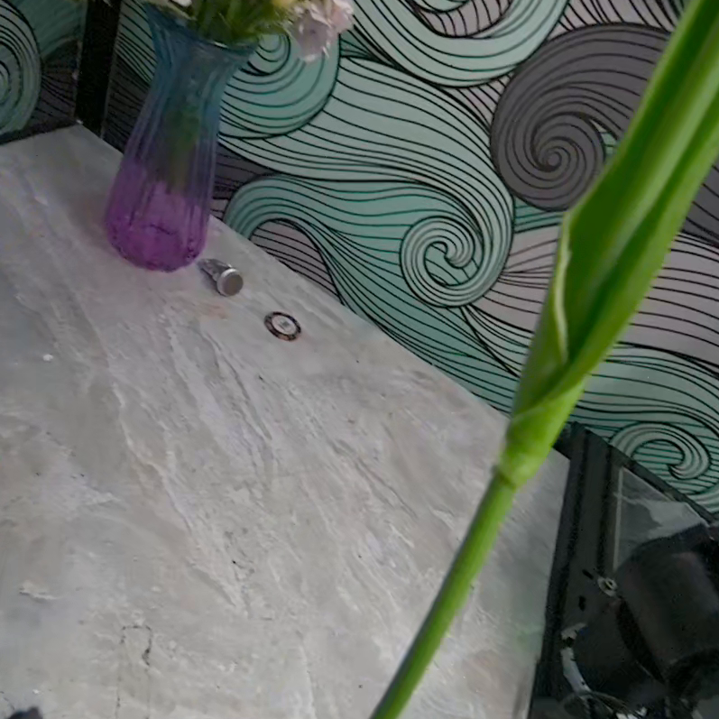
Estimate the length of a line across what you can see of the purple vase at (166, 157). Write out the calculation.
Actual size ≈ 22.2 cm
Opposite edges: (140, 266), (197, 33)
Size in pixels = sqrt((197 - 140)^2 + (266 - 33)^2) = 240 px
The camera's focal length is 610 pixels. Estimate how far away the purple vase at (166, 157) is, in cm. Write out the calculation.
Distance from the camera = focal length * actual size / size in pixels = 610 * 22.2 / 240 = 56.4 cm
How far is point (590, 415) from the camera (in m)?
0.73
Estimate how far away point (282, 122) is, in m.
0.73
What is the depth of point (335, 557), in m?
0.48
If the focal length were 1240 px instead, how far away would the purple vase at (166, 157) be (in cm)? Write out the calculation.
Distance from the camera = focal length * actual size / size in pixels = 1240 * 22.2 / 240 = 114.7 cm
